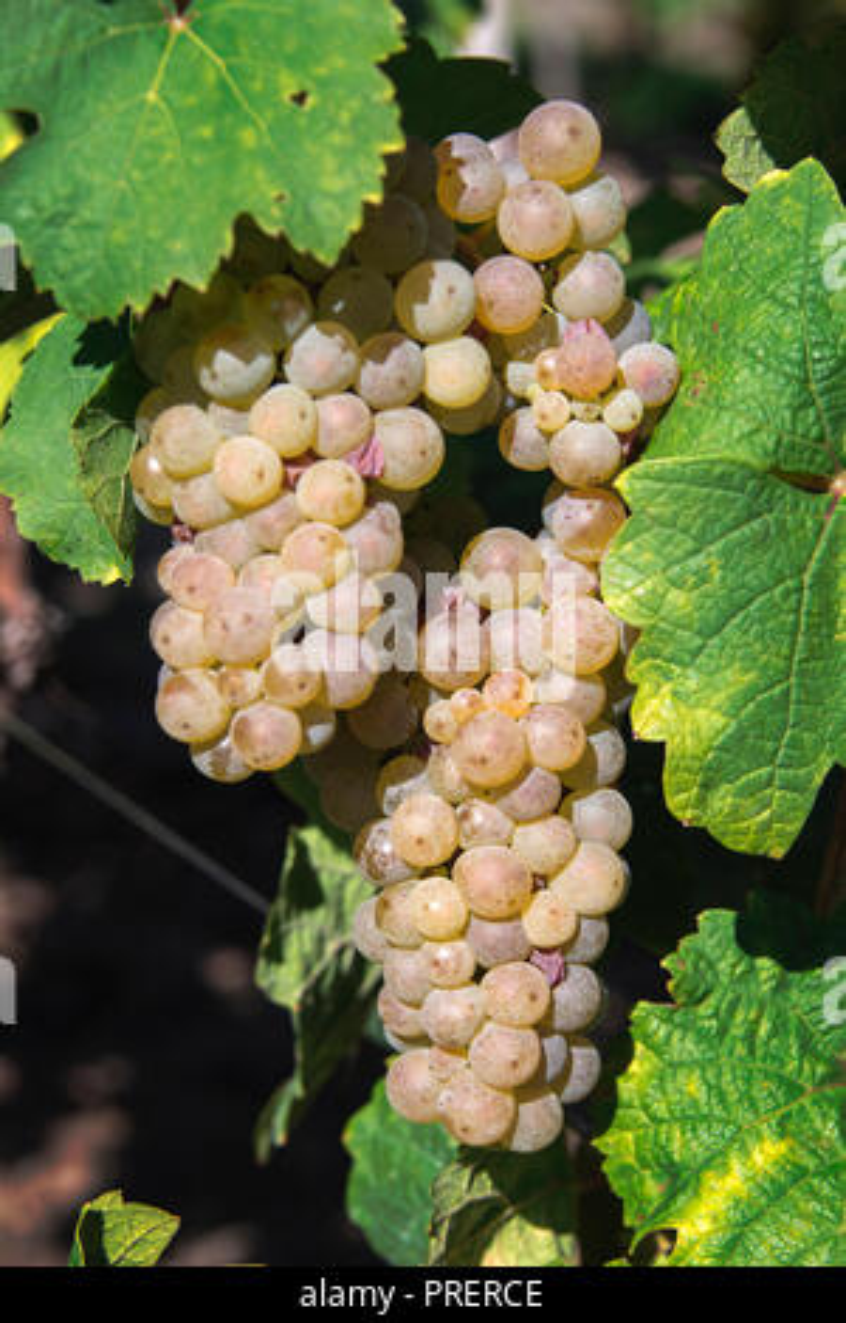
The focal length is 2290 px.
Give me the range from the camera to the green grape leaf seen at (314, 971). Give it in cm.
49.9 cm
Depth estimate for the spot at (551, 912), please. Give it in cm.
39.6 cm
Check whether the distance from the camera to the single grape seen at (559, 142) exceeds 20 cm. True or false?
true
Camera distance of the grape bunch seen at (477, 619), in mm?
399 mm
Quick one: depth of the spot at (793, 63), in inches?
16.6 in
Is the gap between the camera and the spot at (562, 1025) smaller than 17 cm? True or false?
false
